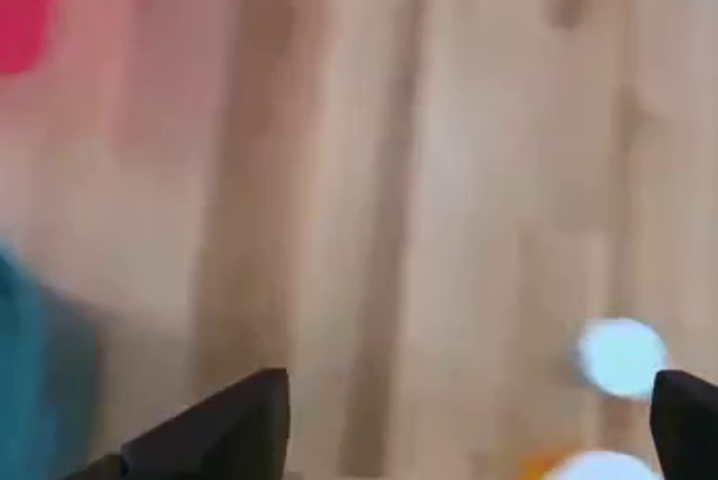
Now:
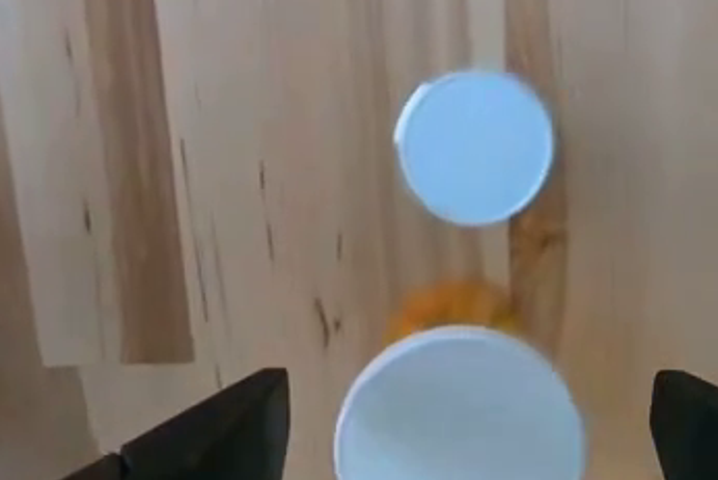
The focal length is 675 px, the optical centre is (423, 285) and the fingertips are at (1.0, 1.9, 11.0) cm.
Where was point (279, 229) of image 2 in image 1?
[458, 406]
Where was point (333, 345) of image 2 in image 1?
out of view
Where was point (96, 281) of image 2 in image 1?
[335, 414]
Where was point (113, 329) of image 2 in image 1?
[334, 449]
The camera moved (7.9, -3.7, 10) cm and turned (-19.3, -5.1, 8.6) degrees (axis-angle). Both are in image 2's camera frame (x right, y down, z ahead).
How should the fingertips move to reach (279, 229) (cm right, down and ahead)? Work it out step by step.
Same point in image 1: (458, 406)
Lens distortion: small
Corrected for the turn = (458, 406) rotated by (19.3, 5.1, -8.6) degrees = (520, 166)
Disparity in x = 520 - 279 = 241 px
Pixels from centre = 520 - 423 = 97 px
Depth = (focal length × move right - pixels from centre × move ahead) / disparity = (675 × 7.9 - 97 × 10) / 241 = (5332.5 - 970) / 241 = 4362.5 / 241 = 18.1 cm
Right of the camera = (x - centre x) × depth / focal length = (279 - 423) × 18.1 / 675 = -3.9 cm
Down from the camera = (y - centre y) × depth / focal length = (229 - 285) × 18.1 / 675 = -1.5 cm
Offset = (right, down, depth) - fingertips = (-3.9, -1.5, 18.1) - (1.0, 1.9, 11.0) = (-4.9, -3.4, 7.1) cm
Would closing now pinch that exact spot? no
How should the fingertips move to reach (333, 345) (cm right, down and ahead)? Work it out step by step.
Same point in image 1: out of view, so can't triangulate
Depth by eye ≈ 18.7 cm
Right of the camera = (x - centre x) × depth / focal length = (333 - 423) × 18.7 / 675 = -2.5 cm
Down from the camera = (y - centre y) × depth / focal length = (345 - 285) × 18.7 / 675 = 1.7 cm
Offset = (right, down, depth) - fingertips = (-2.5, 1.7, 18.7) - (1.0, 1.9, 11.0) = (-3.5, -0.2, 7.7) cm
Would closing now pinch that exact spot? no
